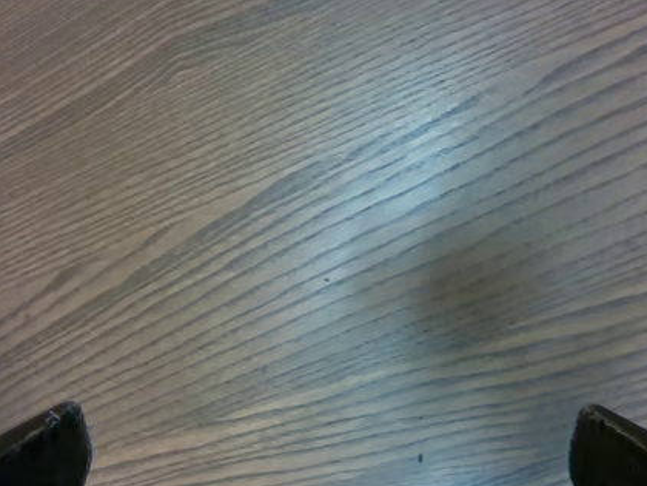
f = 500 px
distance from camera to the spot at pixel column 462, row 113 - 26.0 cm
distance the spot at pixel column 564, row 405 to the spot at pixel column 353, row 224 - 14.5 cm
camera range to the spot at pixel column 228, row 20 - 28.6 cm
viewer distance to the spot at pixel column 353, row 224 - 27.6 cm
